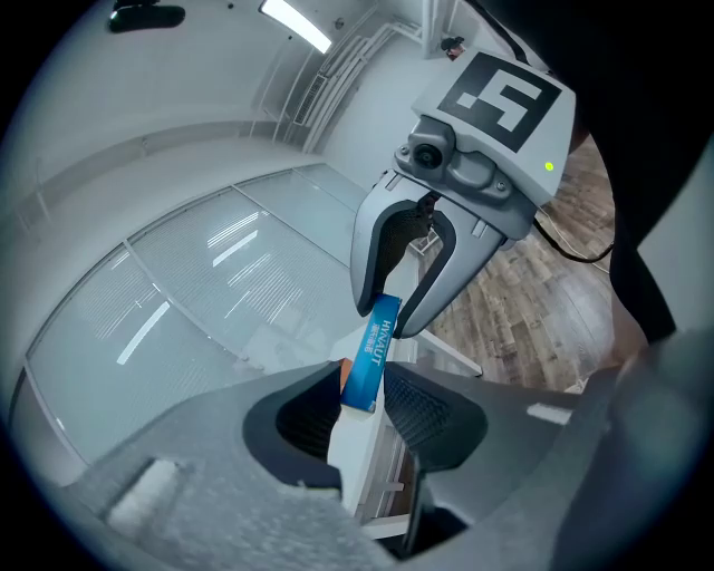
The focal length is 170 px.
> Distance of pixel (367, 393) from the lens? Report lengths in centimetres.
The depth is 8.9 cm.
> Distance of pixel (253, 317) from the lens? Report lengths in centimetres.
The depth is 89.9 cm.
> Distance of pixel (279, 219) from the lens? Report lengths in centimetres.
The depth is 141.1 cm.
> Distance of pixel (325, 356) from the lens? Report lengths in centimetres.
The depth is 102.4 cm.
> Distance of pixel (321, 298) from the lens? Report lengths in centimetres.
The depth is 124.5 cm.
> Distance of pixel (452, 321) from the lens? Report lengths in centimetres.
The depth is 127.8 cm.
